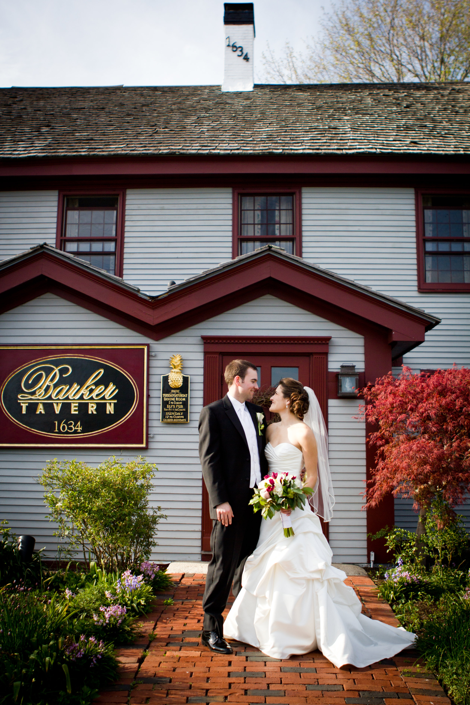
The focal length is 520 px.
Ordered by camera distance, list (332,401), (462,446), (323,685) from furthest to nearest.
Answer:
1. (332,401)
2. (462,446)
3. (323,685)

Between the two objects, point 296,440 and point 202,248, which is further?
point 202,248

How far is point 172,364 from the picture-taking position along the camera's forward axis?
7.02 meters

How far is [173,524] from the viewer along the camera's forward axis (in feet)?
22.6

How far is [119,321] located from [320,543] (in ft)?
13.7

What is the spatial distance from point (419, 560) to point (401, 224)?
5.59 metres

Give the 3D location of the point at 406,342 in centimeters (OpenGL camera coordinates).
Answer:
(225, 13, -682)

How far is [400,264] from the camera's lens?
350 inches

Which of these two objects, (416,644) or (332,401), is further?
(332,401)

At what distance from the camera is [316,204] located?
9.09 metres

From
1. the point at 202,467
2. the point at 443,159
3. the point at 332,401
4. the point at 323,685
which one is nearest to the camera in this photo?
the point at 323,685

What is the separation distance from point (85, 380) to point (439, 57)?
16203mm

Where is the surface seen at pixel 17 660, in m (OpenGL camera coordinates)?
(-1.44, -2.03, -3.43)

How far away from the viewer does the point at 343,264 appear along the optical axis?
892 centimetres

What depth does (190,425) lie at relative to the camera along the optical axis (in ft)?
23.0

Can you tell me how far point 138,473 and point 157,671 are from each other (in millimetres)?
2153

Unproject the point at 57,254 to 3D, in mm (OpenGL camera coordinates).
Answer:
(-2394, 1327, -7008)

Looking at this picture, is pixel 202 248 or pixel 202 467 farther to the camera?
pixel 202 248

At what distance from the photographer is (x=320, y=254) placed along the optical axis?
8961 millimetres

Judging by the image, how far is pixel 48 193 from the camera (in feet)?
30.8

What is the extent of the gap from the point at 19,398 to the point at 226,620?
4245 mm

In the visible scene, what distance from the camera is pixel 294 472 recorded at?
15.0 feet

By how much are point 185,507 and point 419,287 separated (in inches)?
207
